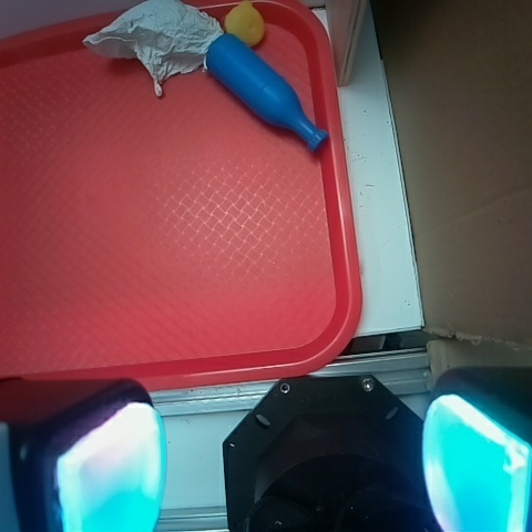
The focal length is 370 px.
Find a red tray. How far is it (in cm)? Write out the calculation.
Location: (166, 278)
Endpoints: (130, 62), (157, 389)
Size in pixels = sqrt((157 - 130)**2 + (389 - 62)**2) = 328 px
Physical size ~ 26.6 cm
Depth = focal length * physical size / size in pixels = 370 * 26.6 / 328 = 30.0 cm
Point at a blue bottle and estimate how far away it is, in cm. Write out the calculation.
Location: (265, 91)
Endpoints: (211, 43), (321, 144)
Size in pixels = sqrt((321 - 211)**2 + (144 - 43)**2) = 149 px
Physical size ~ 11.3 cm
Depth = focal length * physical size / size in pixels = 370 * 11.3 / 149 = 28.1 cm
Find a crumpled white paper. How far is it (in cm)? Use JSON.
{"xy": [162, 34], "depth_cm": 26.0}
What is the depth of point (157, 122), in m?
0.291
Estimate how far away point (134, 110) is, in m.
0.291
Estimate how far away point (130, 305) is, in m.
0.283
